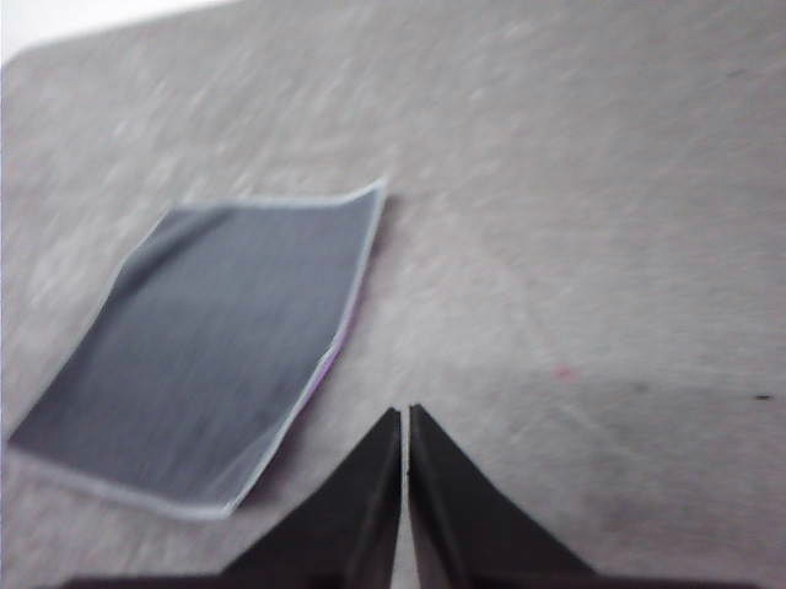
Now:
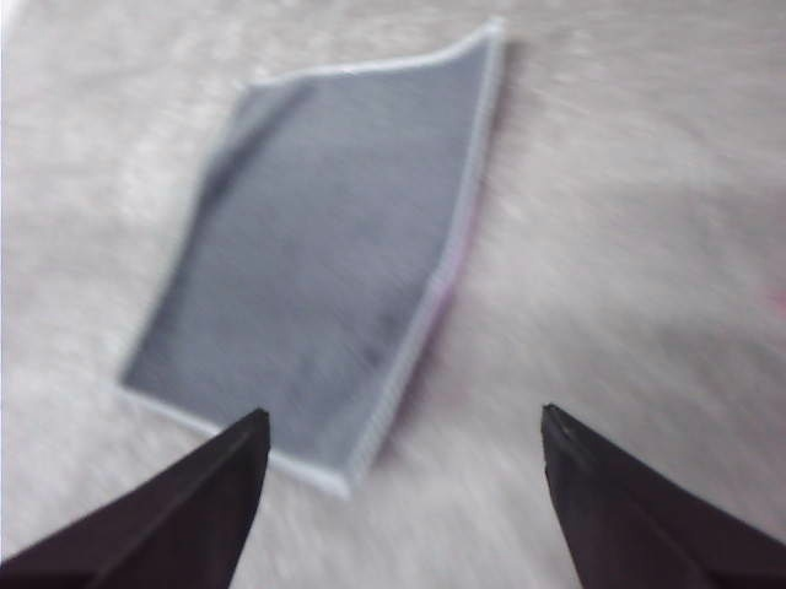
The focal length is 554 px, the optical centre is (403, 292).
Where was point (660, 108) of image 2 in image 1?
[488, 248]
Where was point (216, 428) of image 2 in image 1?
[99, 485]
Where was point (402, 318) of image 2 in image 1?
[291, 387]
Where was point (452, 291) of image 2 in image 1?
[335, 366]
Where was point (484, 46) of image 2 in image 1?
[372, 198]
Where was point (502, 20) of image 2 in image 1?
[387, 182]
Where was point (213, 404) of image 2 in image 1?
[99, 464]
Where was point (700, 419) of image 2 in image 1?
[508, 450]
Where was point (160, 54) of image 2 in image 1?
[93, 175]
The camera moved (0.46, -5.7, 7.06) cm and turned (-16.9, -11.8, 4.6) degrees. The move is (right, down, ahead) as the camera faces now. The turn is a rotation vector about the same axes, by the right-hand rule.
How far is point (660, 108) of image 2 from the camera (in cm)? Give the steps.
Match in image 1: (488, 248)
Lens distortion: small
With the camera's turn undone = (488, 248) rotated by (16.9, 11.8, -4.6) degrees = (611, 53)
Disparity in y = 53 - 108 = -55 px
Pixels from centre = 53 - 292 = -239 px
Depth = (focal length * move down - pixels from centre * move ahead) / disparity = (554 * (-5.7) - (-239) * 7.06) / (-55) = (-3157.8 - (-1687.34)) / (-55) = -1470.46 / (-55) = 26.7 cm
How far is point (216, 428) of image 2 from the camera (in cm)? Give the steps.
Match in image 1: (99, 485)
Lens distortion: small
With the camera's turn undone = (99, 485) rotated by (16.9, 11.8, -4.6) degrees = (255, 322)
Disparity in y = 322 - 428 = -106 px
Pixels from centre = 322 - 292 = 30 px
Depth = (focal length * move down - pixels from centre * move ahead) / disparity = (554 * (-5.7) - 30 * 7.06) / (-106) = (-3157.8 - 211.8) / (-106) = -3369.6 / (-106) = 31.8 cm
